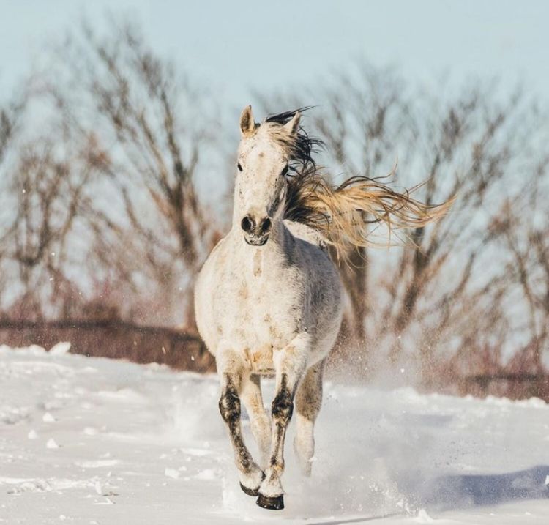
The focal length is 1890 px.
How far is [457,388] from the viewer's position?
116 feet

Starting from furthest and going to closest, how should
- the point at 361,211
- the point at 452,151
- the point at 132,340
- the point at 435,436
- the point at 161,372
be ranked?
the point at 452,151, the point at 132,340, the point at 161,372, the point at 435,436, the point at 361,211

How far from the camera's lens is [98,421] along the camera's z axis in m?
18.8

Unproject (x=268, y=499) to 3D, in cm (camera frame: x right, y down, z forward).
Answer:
(-3, 123, 984)

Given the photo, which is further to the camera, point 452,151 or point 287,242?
point 452,151

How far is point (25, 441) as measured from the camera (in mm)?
16562

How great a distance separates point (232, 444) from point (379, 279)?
2875 cm

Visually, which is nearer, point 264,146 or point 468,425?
point 264,146

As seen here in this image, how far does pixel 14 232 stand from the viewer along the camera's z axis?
3753 cm

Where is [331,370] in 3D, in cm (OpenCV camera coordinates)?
(92, 175, 3061)

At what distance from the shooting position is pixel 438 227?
4028 centimetres

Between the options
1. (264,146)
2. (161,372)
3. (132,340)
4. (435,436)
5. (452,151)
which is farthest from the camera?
(452,151)

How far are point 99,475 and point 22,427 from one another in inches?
176

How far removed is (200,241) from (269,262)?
2515cm

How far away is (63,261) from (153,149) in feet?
18.0

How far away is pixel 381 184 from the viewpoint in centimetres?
1375

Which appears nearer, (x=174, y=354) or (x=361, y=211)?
(x=361, y=211)

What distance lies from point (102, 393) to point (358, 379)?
948 cm

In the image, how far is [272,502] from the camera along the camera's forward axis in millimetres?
9836

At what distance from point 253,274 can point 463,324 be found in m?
27.1

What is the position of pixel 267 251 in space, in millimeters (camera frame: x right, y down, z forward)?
(-39, -62, 10625)

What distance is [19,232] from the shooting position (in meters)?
37.4

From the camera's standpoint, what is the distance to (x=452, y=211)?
40344 mm
